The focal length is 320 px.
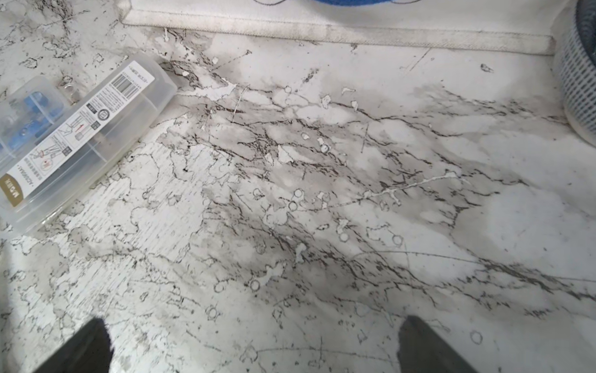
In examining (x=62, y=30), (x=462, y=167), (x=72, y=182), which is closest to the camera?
(x=72, y=182)

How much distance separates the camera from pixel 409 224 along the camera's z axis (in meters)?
0.20

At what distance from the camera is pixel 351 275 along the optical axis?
0.19 metres

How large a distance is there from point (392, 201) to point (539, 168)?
8.7 cm

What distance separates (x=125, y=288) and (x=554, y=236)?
23.8cm

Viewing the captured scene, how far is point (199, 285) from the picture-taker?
180 millimetres

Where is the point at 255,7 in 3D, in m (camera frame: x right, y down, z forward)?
(-0.031, -0.119, 0.217)

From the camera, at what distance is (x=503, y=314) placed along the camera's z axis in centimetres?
18.4

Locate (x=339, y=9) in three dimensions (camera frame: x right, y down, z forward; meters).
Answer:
(0.027, -0.114, 0.218)

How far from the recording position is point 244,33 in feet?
0.76

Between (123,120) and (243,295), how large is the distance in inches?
4.92

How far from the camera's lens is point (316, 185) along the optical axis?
0.657 feet

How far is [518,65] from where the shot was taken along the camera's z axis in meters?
0.23

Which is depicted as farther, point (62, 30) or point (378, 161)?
point (62, 30)

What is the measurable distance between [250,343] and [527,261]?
15.2 centimetres

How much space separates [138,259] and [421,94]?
20.4 cm

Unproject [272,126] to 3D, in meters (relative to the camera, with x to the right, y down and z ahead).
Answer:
(-0.018, -0.038, 0.211)

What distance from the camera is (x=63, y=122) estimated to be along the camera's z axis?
189 millimetres

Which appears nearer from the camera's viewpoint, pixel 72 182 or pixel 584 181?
pixel 72 182

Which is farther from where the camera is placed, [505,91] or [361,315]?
[505,91]

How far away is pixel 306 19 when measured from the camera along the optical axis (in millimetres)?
224

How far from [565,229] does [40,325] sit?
0.29 meters

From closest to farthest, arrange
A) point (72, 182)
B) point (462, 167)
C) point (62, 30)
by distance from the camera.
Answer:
point (72, 182) → point (462, 167) → point (62, 30)
